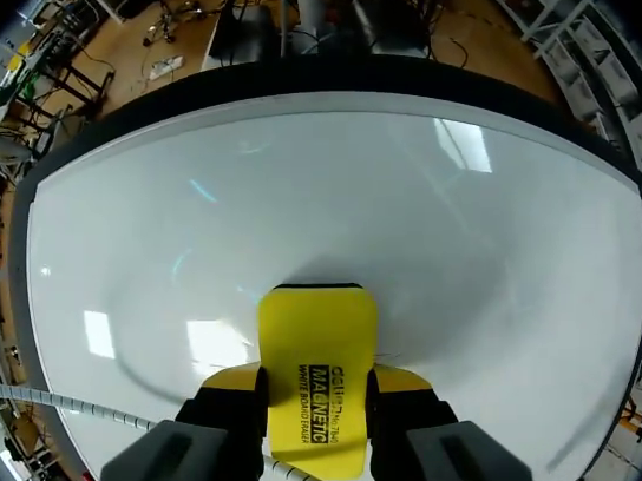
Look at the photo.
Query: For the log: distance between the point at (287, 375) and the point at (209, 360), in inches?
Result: ~2.6 inches
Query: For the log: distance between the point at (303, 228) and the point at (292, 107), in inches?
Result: ~2.9 inches
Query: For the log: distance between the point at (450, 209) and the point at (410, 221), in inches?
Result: ~1.0 inches
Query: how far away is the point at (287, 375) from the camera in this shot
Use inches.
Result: ~3.4 inches
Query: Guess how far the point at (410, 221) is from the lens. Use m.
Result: ~0.125 metres
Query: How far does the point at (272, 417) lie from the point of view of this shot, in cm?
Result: ~8.3 centimetres
